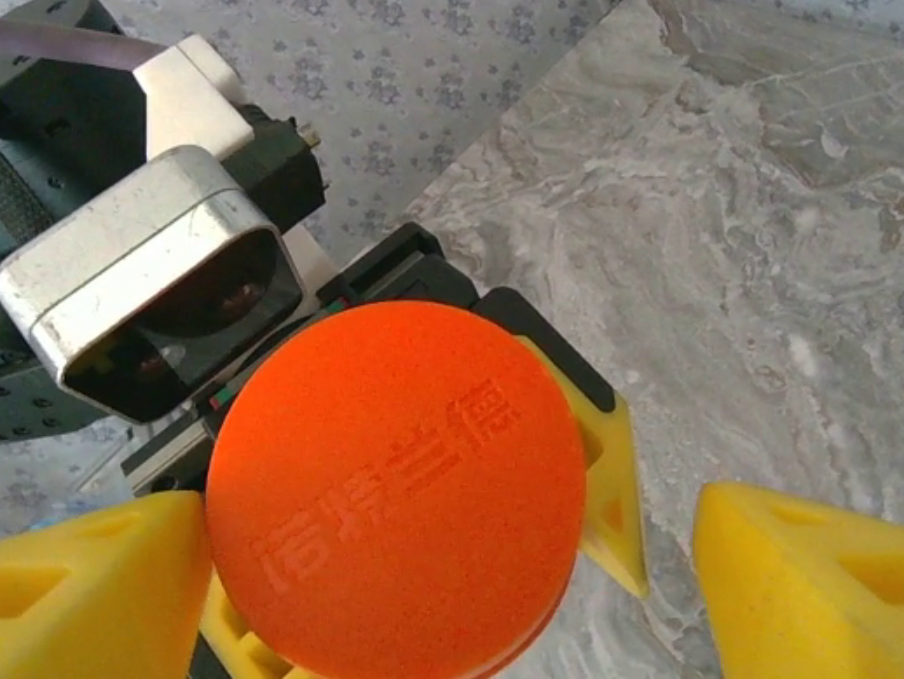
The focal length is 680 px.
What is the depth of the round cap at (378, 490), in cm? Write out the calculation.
Physical span ≈ 4.8 cm
Opposite edges: (208, 490), (583, 490)
Apparent span = 583 − 208 = 375 px
Distance = focal length × physical span ÷ apparent span = 680 × 4.8 ÷ 375 = 8.7 cm
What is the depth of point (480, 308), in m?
0.161
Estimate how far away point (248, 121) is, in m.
0.134
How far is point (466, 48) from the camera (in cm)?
79.4
